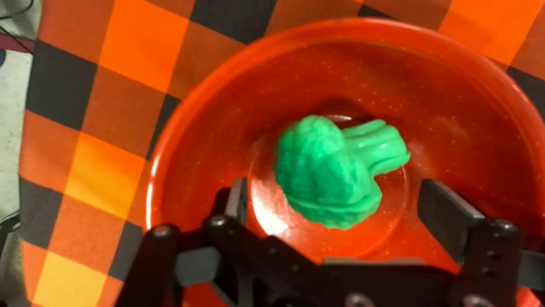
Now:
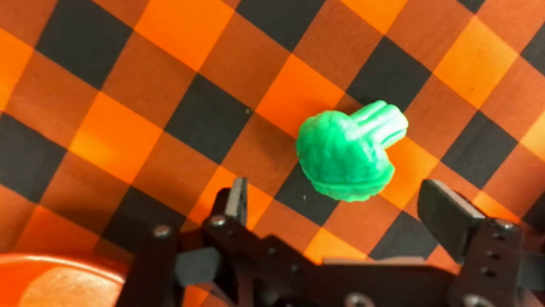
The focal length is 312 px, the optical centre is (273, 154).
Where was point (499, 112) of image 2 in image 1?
out of view
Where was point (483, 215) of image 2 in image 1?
on the gripper
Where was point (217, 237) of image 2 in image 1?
on the gripper
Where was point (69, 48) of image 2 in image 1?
out of view
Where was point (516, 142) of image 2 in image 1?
out of view
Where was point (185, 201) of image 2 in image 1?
[432, 13]
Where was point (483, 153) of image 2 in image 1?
out of view
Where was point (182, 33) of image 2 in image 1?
out of view
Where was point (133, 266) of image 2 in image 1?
on the gripper
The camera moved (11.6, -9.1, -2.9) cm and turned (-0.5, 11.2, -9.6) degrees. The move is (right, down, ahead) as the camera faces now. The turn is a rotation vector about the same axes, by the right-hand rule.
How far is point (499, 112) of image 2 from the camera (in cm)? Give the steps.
Match in image 1: out of view, so can't triangulate
Depth ≈ 20.4 cm
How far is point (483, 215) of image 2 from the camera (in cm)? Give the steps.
Match in image 1: it moves with the camera, so can't triangulate
Depth ≈ 12.4 cm
